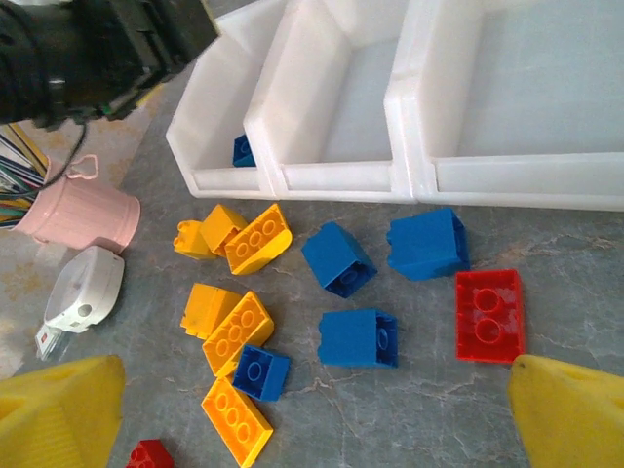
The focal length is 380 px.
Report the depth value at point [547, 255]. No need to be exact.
Approximately 8 inches.
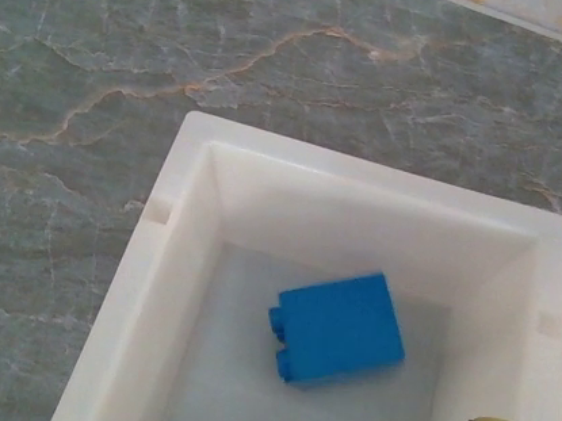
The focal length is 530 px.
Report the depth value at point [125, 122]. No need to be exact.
Approximately 10 inches.
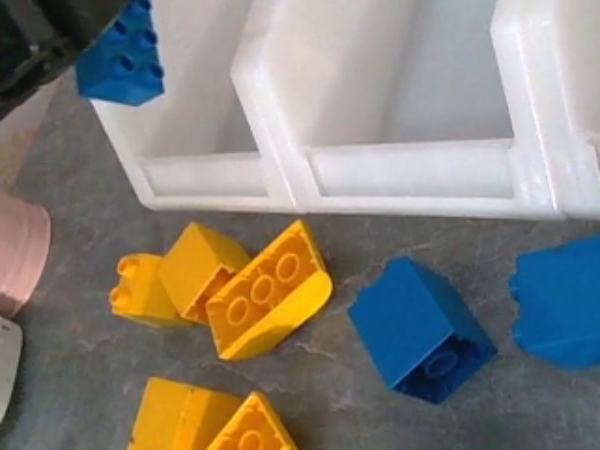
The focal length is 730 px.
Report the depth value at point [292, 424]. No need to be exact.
Approximately 12 inches.
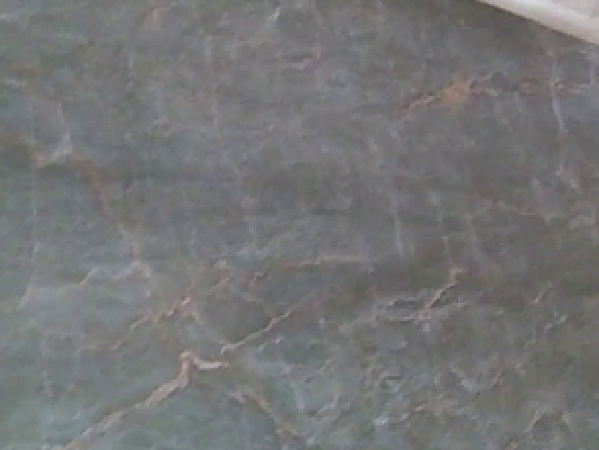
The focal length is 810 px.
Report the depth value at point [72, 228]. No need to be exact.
Approximately 9 inches.
